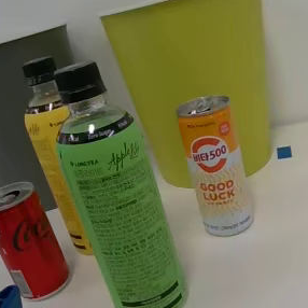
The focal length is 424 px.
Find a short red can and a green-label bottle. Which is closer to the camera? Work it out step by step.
Short red can: pixel (26, 240), depth: about 38.0 cm
Green-label bottle: pixel (120, 208), depth: about 29.4 cm
Comparison: 29.4 < 38.0
Answer: green-label bottle
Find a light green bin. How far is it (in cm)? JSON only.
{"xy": [194, 74], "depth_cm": 46.7}
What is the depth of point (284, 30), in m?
0.604
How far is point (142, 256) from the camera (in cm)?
31.3
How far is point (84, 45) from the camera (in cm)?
64.2
